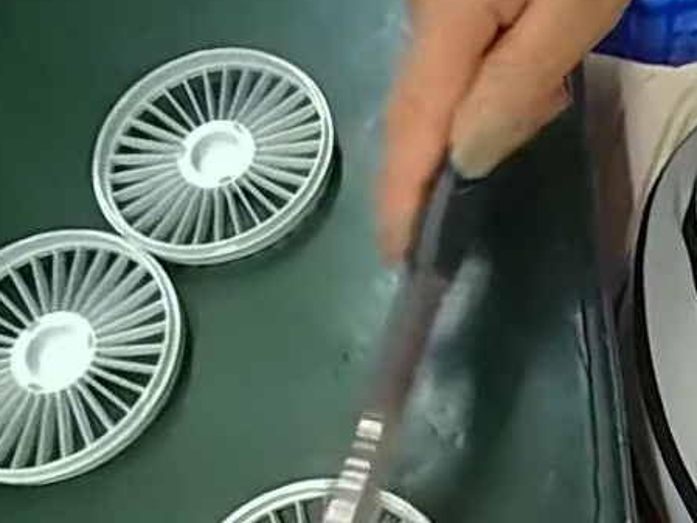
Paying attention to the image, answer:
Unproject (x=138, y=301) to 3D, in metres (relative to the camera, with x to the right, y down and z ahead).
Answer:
(-0.071, 0.014, 0.327)

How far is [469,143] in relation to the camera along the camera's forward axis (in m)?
0.246

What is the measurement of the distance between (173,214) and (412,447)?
0.124m

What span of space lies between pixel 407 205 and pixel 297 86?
119 millimetres

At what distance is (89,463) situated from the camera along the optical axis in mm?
300

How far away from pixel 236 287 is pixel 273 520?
3.45 inches

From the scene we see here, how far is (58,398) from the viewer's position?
315 mm

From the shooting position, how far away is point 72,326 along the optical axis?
1.073 ft

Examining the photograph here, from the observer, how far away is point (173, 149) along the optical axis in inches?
13.89

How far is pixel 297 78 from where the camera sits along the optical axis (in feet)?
1.161

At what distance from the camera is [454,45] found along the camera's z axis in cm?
24.2

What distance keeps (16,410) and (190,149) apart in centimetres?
11.0

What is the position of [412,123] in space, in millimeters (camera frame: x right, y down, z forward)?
(18, -38, 248)

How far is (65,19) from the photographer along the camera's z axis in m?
0.447

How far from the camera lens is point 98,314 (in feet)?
1.072

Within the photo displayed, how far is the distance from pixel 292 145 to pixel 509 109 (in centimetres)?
11.7

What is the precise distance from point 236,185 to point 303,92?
4.5 cm

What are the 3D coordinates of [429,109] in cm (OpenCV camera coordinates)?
(2.3, -4.2, 24.4)
